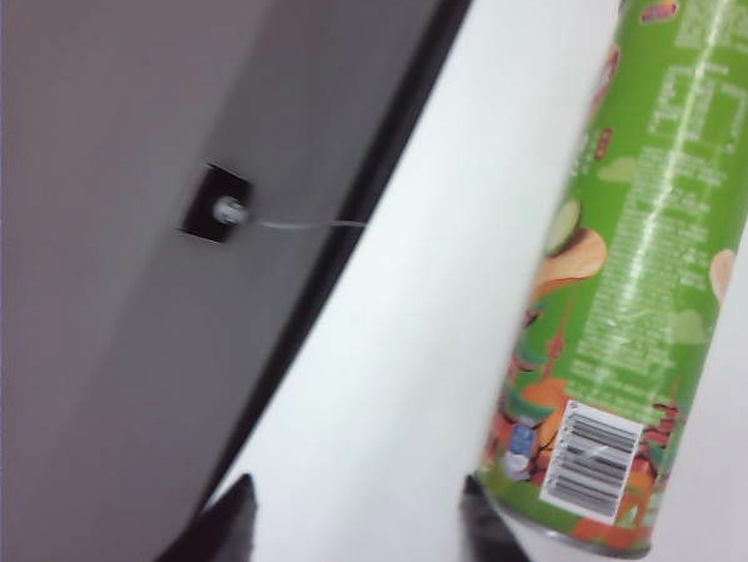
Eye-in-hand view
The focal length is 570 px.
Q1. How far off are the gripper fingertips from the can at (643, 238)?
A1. 14.1 centimeters

